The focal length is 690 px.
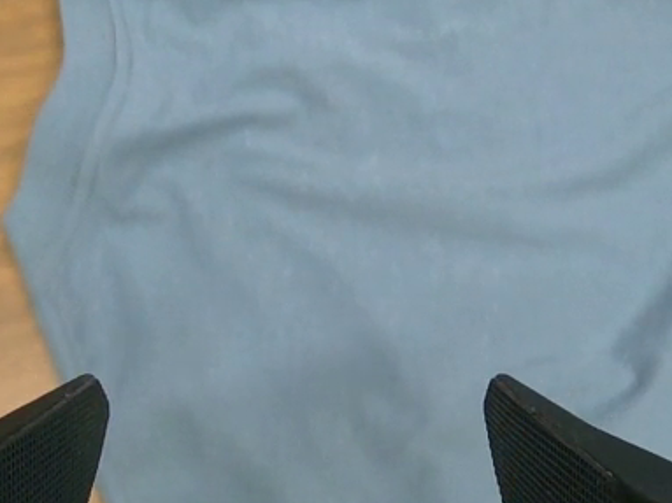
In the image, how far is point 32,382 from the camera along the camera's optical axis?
26.3 cm

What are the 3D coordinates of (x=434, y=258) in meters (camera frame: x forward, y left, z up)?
(0.309, -0.044, -0.004)

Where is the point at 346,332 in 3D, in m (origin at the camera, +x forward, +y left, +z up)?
(0.292, -0.004, -0.035)

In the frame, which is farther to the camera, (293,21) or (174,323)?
(293,21)

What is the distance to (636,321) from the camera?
12.77 inches

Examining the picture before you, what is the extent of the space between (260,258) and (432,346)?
8.4 centimetres

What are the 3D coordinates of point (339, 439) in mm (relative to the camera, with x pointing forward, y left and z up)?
(281, -1, -78)

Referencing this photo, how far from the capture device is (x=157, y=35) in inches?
12.19

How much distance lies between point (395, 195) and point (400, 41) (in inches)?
3.08

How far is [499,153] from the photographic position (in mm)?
330

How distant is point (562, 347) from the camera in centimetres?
31.2

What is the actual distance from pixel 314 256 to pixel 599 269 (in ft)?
0.448

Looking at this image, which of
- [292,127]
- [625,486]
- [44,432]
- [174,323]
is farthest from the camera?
[292,127]

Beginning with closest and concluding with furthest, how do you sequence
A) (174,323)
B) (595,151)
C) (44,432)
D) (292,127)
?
(44,432)
(174,323)
(292,127)
(595,151)

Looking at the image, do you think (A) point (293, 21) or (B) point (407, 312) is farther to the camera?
(A) point (293, 21)

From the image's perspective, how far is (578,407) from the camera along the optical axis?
307 millimetres

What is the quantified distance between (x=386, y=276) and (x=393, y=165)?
5.1 cm

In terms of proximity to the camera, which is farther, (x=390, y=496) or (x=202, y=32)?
(x=202, y=32)

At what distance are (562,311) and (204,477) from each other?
0.577 ft

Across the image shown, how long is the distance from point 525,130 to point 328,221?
110mm

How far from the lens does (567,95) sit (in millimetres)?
347

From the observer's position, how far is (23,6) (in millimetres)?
300

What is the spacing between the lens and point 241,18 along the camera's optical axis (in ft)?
1.052
